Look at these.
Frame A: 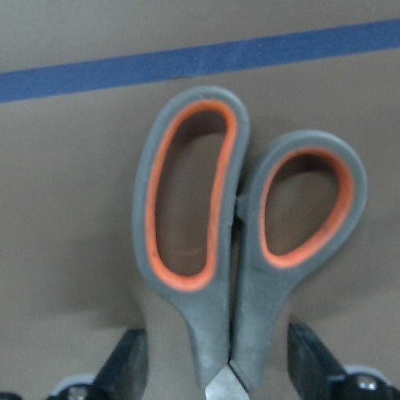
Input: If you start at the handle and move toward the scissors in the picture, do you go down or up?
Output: down
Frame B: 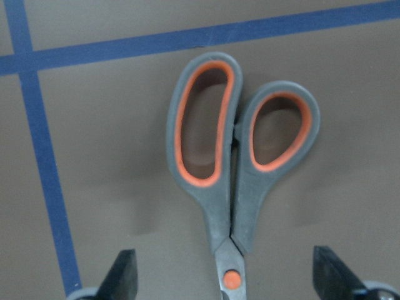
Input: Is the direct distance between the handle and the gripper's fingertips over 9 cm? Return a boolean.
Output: false
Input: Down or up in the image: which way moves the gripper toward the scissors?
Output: up
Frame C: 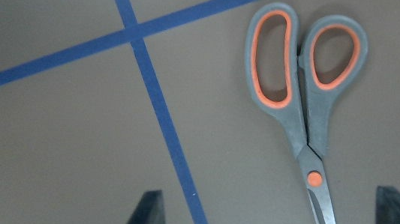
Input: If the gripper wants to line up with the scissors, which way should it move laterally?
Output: right
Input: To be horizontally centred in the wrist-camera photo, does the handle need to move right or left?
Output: left
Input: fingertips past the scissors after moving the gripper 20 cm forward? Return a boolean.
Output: true
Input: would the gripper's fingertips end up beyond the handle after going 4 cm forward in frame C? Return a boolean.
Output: false
